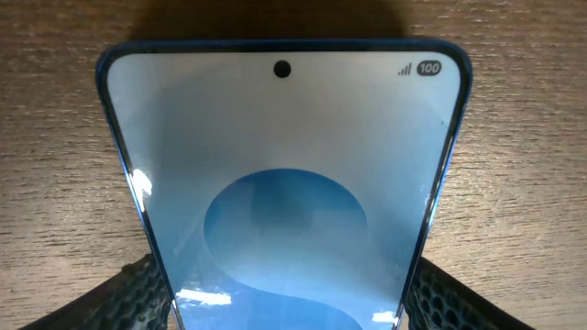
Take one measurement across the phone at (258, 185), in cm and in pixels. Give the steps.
Actual size ≈ 7.4 cm
Edges: (130, 186), (441, 184)
Apparent size = √((441 − 130)² + (186 − 184)²) = 311 px
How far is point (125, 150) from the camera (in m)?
0.066
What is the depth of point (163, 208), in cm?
7.3
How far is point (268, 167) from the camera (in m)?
0.068
